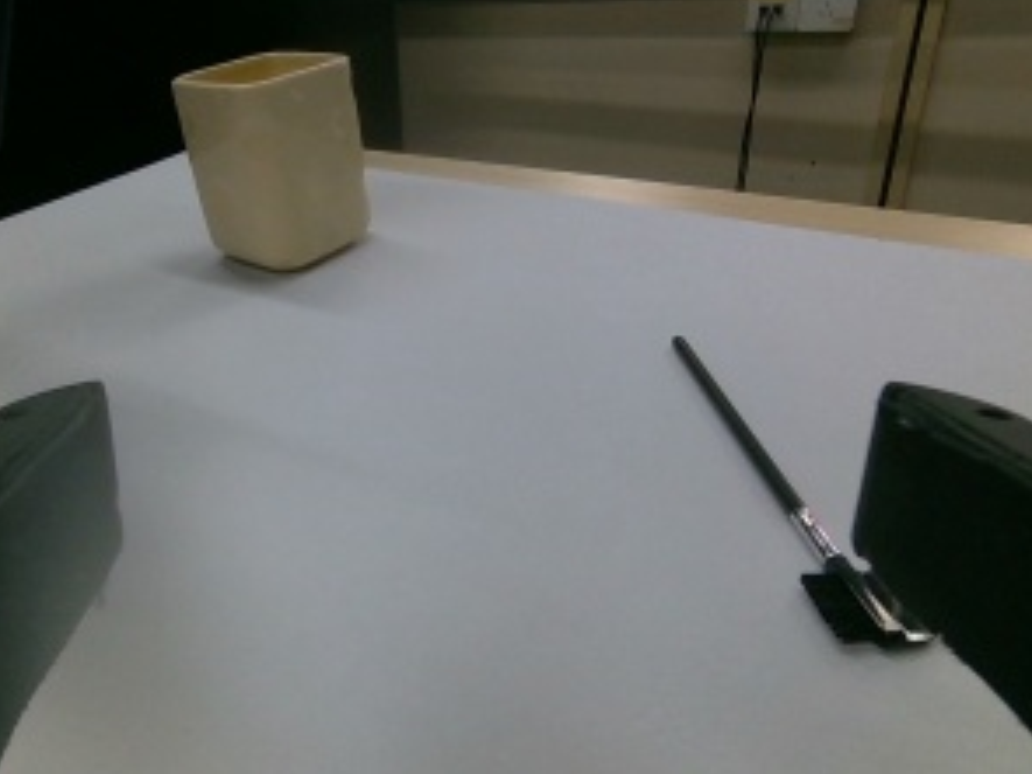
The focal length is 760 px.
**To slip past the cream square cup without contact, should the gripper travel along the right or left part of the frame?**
Right

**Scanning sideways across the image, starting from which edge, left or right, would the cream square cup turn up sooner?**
Left

